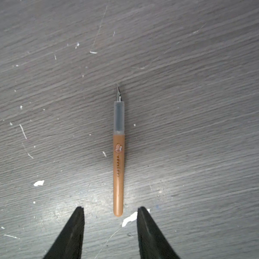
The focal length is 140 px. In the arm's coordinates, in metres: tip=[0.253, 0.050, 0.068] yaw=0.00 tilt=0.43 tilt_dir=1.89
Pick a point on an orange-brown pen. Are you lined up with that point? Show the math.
Orange-brown pen: at (118, 175)
Spot straight below the gripper: (117, 181)
Gap right in the picture ≈ 0.001 m
Gap up in the picture ≈ 0.006 m
Picture right, in the arm's axes = (cos(yaw), sin(yaw)) = (cos(0.00), sin(0.00)) = (1.000, 0.000)
Picture up, in the arm's axes = (-sin(yaw), cos(yaw)) = (0.000, 1.000)
Move = gap right * picture right + gap up * picture up = 0.001 * (1.000, 0.000) + 0.006 * (0.000, 1.000) = (0.001, 0.006) m
Goal = tip + move = (0.253, 0.050) + (0.001, 0.006) = (0.254, 0.056) m
Length of the move = sqrt(0.001^2 + 0.006^2) = 0.006 m
Lined up (within 0.02 m)? 0.006 < 0.02, so yes
